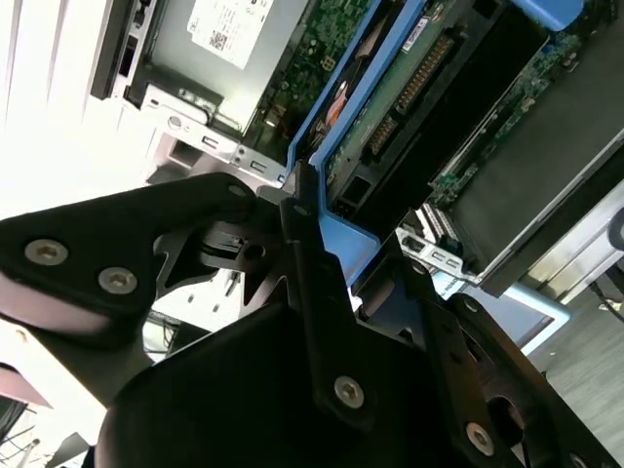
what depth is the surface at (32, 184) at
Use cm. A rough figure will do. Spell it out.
forty-eight centimetres
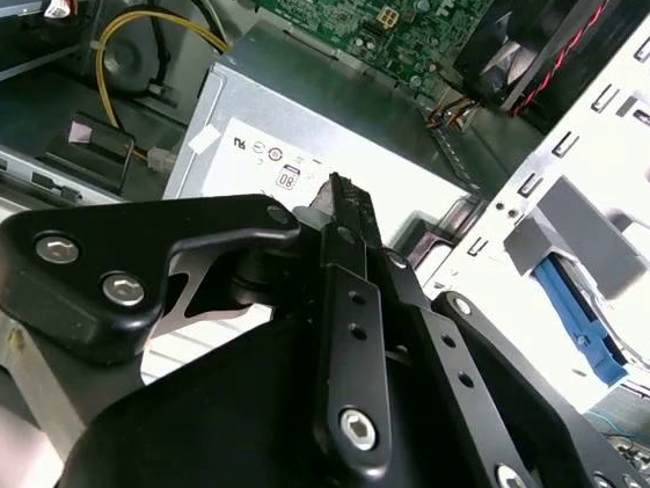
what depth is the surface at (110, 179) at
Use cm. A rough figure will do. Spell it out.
twenty-two centimetres
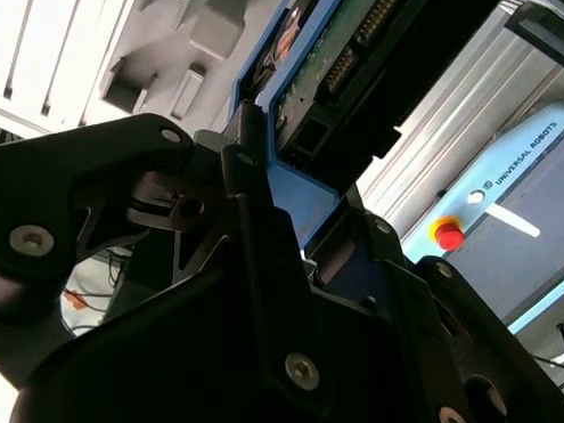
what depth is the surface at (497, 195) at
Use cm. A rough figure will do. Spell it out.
forty-nine centimetres
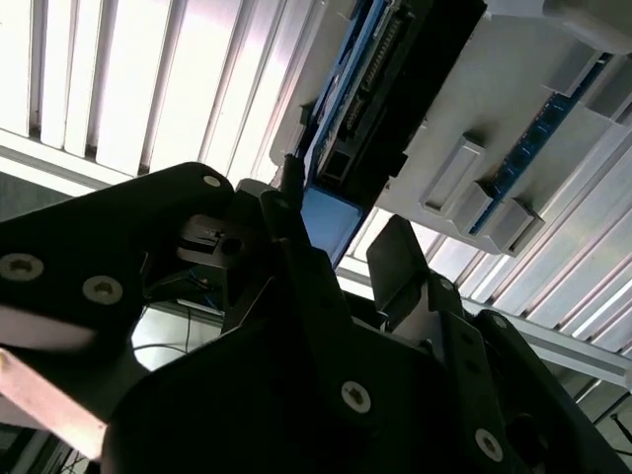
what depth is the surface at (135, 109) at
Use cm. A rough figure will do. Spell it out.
twenty-seven centimetres
